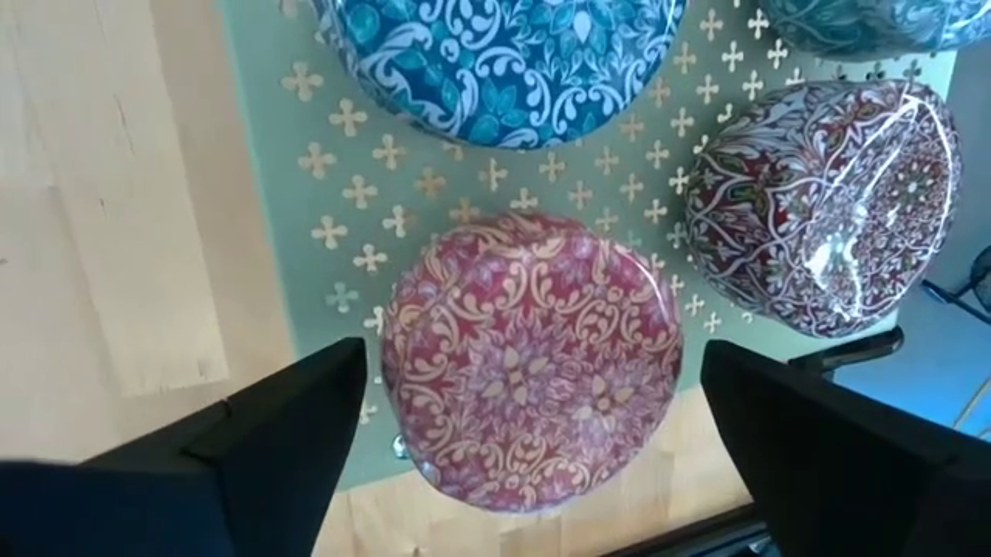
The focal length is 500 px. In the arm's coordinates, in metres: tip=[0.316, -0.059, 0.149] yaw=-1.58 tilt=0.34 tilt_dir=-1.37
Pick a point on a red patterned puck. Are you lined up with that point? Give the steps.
Red patterned puck: pixel (536, 359)
Going straight down, the gripper lands at: (541, 360)
Offset right in the picture ≈ -0.008 m
Offset up in the picture ≈ 0.007 m
Picture right, in the arm's axes = (cos(yaw), sin(yaw)) = (cos(-1.58), sin(-1.58)) = (-0.009, -1.000)
Picture up, in the arm's axes = (-sin(yaw), cos(yaw)) = (1.000, -0.009)
Move = offset right · picture right + offset up · picture up = -0.008 · (-0.009, -1.000) + 0.007 · (1.000, -0.009) = (0.007, 0.008) m
Goal = tip + move = (0.316, -0.059) + (0.007, 0.008) = (0.323, -0.051) m
Length of the move = √(0.007² + 0.008²) = 0.011 m
Lined up (within 0.02 m)? 0.011 < 0.02, so yes
